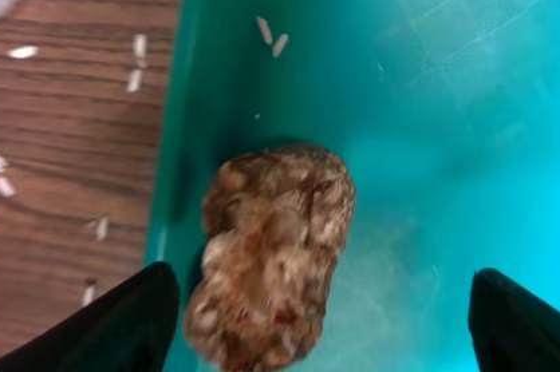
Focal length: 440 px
Question: Euclidean distance, fingertips → the teal tray at x=539, y=91? (Unit: centimetres) Return JSON.
Answer: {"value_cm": 7.7}

